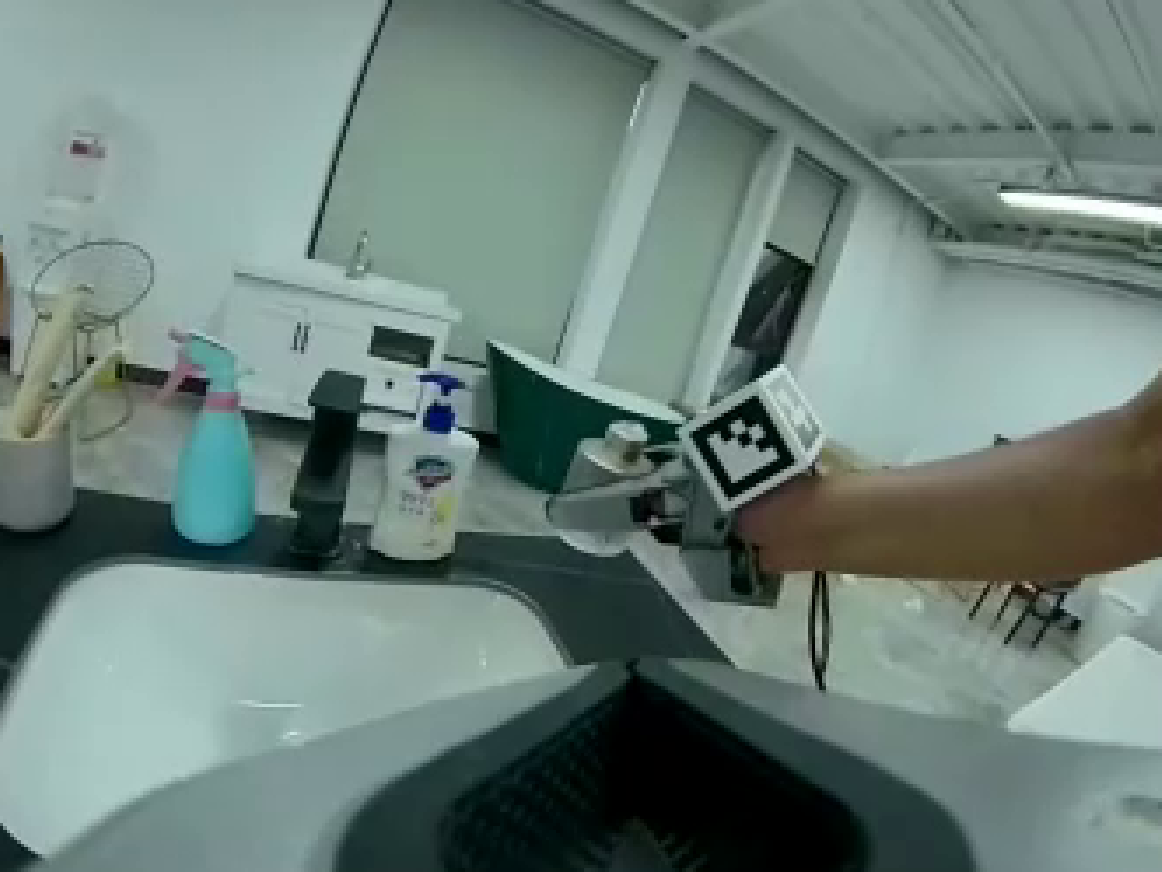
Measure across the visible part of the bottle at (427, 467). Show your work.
Real size ≈ 8.8 cm
Edge pixels: (387, 458), (472, 479)
Size in pixels = √((472 - 387)² + (479 - 458)²) = 88 px
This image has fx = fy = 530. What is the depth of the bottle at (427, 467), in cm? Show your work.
Distance from the camera = focal length × real size / size in pixels = 530 × 8.8 / 88 = 53.0 cm
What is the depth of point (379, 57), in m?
2.37
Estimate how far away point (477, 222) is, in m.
2.85
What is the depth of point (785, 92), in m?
3.01
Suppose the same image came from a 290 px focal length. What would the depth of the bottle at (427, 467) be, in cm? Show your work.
Distance from the camera = focal length × real size / size in pixels = 290 × 8.8 / 88 = 29.0 cm
